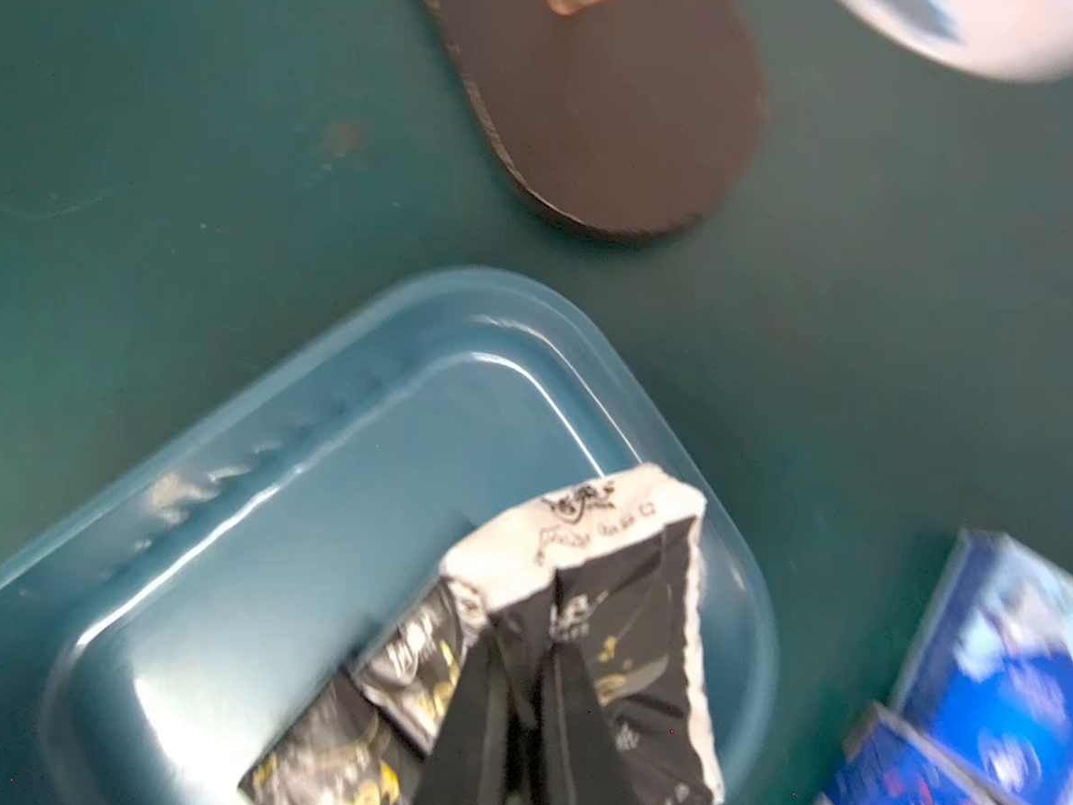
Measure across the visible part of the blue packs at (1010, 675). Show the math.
Real size ≈ 7.8 cm
Edge pixels: (971, 765), (1058, 567)
Size in pixels = √((1058 − 971)² + (765 − 567)²) = 216 px
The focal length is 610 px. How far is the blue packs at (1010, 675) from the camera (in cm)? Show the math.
Depth = focal length × real size / size in pixels = 610 × 7.8 / 216 = 22.0 cm
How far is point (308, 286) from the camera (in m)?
0.259
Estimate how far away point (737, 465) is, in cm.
25.6
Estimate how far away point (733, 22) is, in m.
0.273
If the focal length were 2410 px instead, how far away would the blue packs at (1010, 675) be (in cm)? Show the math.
Depth = focal length × real size / size in pixels = 2410 × 7.8 / 216 = 87.0 cm
